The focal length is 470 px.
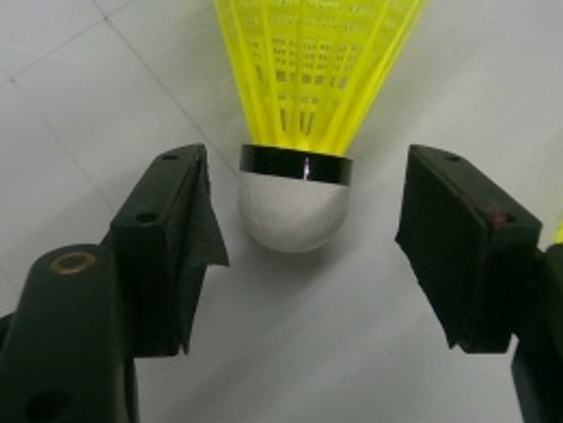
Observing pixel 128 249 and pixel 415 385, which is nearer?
pixel 128 249

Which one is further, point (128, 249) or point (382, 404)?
point (382, 404)

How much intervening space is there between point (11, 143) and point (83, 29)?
37mm

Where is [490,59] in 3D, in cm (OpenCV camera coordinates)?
(6.2, -4.5, 13.9)

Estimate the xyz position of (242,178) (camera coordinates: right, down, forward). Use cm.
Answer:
(-0.8, -0.7, 10.0)

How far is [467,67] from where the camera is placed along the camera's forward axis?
0.453 feet

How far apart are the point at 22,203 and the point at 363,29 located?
94 mm

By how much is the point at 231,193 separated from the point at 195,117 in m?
0.023

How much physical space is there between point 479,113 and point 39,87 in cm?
12.3

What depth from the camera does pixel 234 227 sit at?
0.123 metres

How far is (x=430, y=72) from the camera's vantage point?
5.38 inches

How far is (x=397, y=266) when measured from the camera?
126mm

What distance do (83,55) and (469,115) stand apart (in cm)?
11.0

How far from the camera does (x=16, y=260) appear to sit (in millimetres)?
117

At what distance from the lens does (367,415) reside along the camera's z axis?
0.118 m

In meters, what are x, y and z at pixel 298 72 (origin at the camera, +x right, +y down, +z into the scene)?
(0.004, -0.030, 0.101)

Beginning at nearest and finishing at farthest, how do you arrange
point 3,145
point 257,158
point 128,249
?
point 128,249 → point 257,158 → point 3,145

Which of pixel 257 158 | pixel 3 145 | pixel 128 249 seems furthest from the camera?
pixel 3 145

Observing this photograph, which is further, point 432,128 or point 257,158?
point 432,128

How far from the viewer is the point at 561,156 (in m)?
0.136

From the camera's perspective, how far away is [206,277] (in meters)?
0.121

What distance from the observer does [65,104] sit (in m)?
0.125

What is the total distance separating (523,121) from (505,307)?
7.6cm
